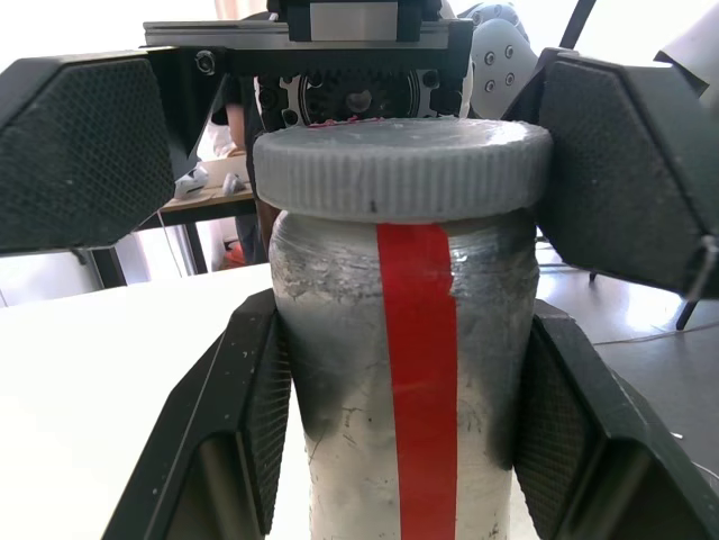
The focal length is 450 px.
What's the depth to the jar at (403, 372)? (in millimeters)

The distance from the camera to the jar at (403, 372) is 67 mm.

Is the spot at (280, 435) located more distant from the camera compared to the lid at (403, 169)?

Yep

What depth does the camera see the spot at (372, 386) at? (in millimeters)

The camera sees the spot at (372, 386) at a depth of 69 mm.

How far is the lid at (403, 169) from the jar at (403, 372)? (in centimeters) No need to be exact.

Going straight from the lid at (403, 169) to the jar at (403, 372) covers 3 cm.

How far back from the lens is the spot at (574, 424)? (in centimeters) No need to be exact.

The z-distance from the camera to the spot at (574, 424) is 6 cm.

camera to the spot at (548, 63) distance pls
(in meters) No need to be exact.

Along the camera's viewing axis, the spot at (548, 63) is 0.07 m out.

